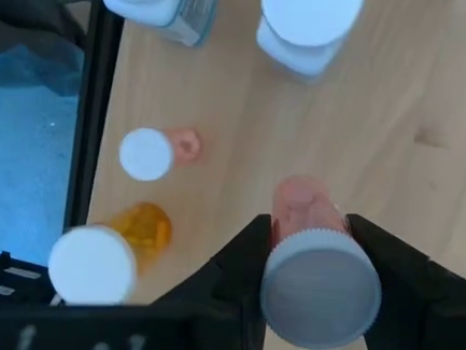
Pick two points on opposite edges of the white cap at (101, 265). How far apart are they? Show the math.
Real size ≈ 4.5 cm
Edges: (48, 265), (136, 265)
Size in pixels = 136 - 48 = 88 px
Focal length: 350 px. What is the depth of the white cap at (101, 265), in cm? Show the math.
Depth = focal length * real size / size in pixels = 350 * 4.5 / 88 = 17.9 cm
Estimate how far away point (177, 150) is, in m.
0.22
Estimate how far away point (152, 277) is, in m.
0.25
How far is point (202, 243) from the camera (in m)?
0.24
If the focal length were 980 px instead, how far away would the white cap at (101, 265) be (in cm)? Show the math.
Depth = focal length * real size / size in pixels = 980 * 4.5 / 88 = 50.1 cm
